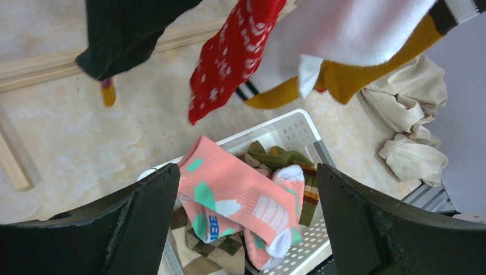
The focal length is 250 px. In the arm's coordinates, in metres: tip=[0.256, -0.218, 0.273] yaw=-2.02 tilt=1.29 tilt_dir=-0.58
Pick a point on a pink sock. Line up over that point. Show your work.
Pink sock: pixel (223, 184)
Where the gripper would land: (174, 210)
Offset right in the image ≈ 0.050 m
Offset up in the image ≈ 0.030 m
Image right, in the arm's axes = (cos(yaw), sin(yaw)) = (cos(-2.02), sin(-2.02)) = (-0.434, -0.901)
Image up, in the arm's axes = (-sin(yaw), cos(yaw)) = (0.901, -0.434)
Move = offset right × image right + offset up × image up = 0.050 × (-0.434, -0.901) + 0.030 × (0.901, -0.434) = (0.005, -0.058) m
New position = tip + move = (0.256, -0.218) + (0.005, -0.058) = (0.261, -0.276) m
Distance to move = √(0.005² + (-0.058)²) = 0.058 m
Lined up before moving (within 0.02 m)? 0.058 ≥ 0.02, so no
